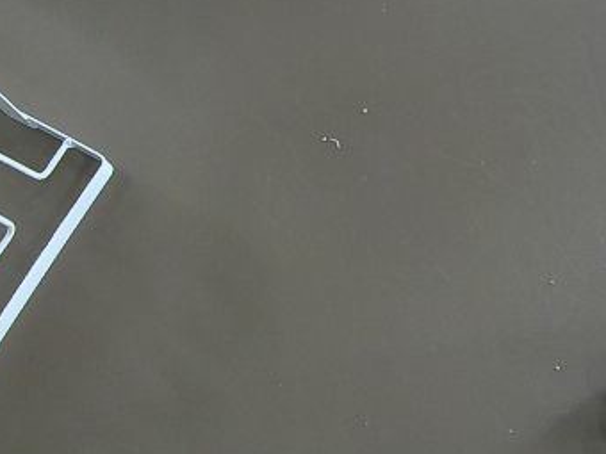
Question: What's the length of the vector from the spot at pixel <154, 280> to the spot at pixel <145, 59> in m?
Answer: It's about 0.135 meters.

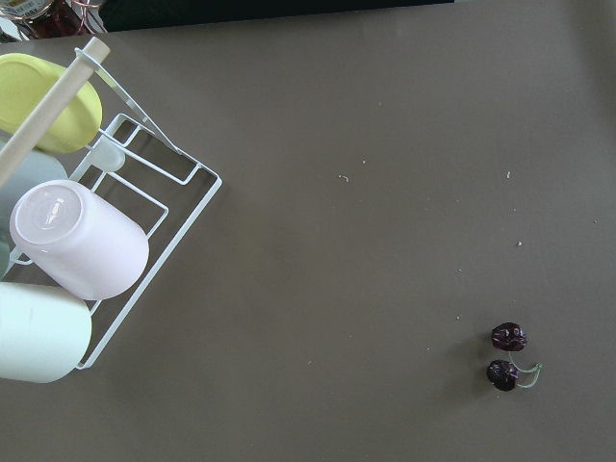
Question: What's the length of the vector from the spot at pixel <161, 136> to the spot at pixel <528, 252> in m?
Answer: It's about 0.379 meters.

